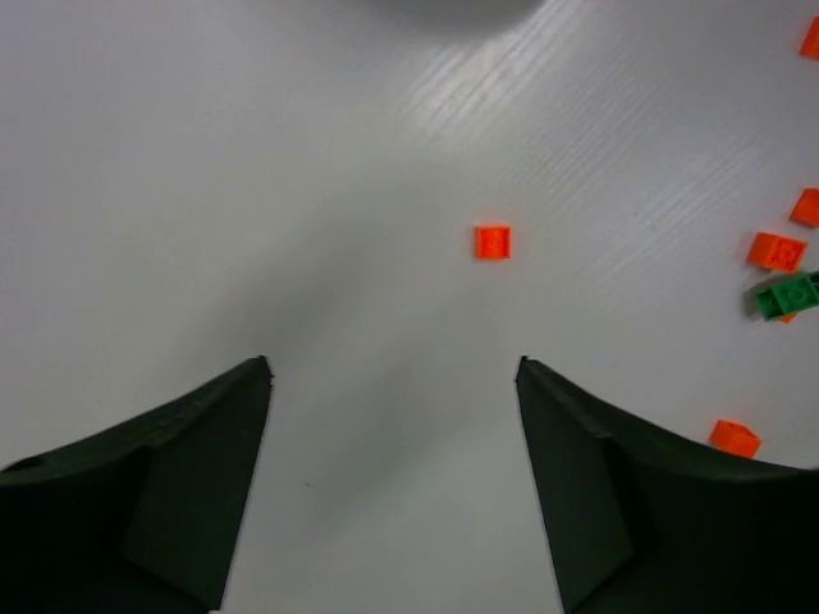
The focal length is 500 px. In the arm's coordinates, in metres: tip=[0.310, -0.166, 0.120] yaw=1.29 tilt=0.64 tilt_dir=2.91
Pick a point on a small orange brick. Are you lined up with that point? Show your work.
Small orange brick: at (774, 252)
Where the gripper would land if lowered vertically: (408, 293)
Offset right in the image ≈ 0.178 m
Offset up in the image ≈ 0.021 m
Image right, in the arm's axes = (cos(yaw), sin(yaw)) = (cos(1.29), sin(1.29)) = (0.277, 0.961)
Image up, in the arm's axes = (-sin(yaw), cos(yaw)) = (-0.961, 0.277)
Move = offset right × image right + offset up × image up = 0.178 × (0.277, 0.961) + 0.021 × (-0.961, 0.277) = (0.029, 0.177) m
New position = tip + move = (0.310, -0.166) + (0.029, 0.177) = (0.339, 0.011) m
Length of the move = √(0.029² + 0.177²) = 0.179 m
Lined up (within 0.02 m)? 0.179 ≥ 0.02, so no
